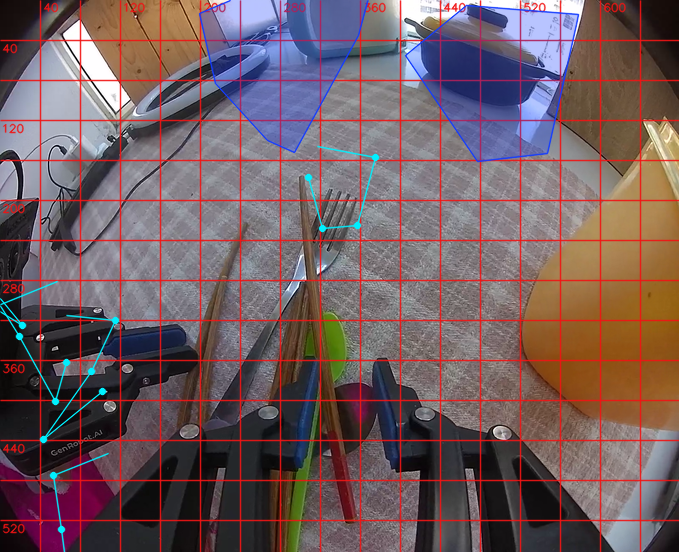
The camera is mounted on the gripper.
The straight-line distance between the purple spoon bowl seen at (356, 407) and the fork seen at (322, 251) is 0.097m.
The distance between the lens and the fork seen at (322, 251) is 0.165m.
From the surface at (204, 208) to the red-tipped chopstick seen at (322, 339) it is 0.154m.
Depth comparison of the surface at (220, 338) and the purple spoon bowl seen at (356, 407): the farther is the surface at (220, 338).
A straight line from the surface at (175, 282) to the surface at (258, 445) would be 0.161m long.
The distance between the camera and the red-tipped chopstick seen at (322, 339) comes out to 0.137m.
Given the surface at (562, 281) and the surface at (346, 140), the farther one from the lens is the surface at (346, 140).
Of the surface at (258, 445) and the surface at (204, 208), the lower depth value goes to the surface at (258, 445).
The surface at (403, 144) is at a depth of 0.190m.
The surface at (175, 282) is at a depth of 0.173m.
